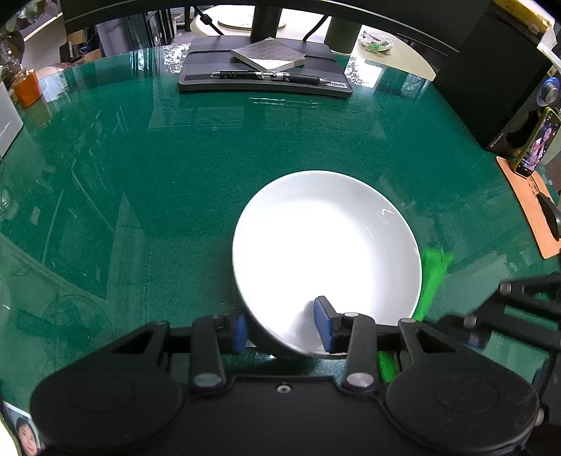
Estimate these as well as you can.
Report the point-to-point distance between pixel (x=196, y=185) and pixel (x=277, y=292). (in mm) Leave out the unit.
120
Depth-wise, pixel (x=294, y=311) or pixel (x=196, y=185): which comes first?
pixel (x=294, y=311)
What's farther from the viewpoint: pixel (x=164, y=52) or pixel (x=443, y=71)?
pixel (x=443, y=71)
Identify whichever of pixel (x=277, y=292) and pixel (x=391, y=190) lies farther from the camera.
pixel (x=391, y=190)
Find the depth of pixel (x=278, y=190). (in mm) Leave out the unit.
144
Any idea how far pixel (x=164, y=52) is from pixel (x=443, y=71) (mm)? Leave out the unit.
519
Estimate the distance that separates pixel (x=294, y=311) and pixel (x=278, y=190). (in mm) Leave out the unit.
66
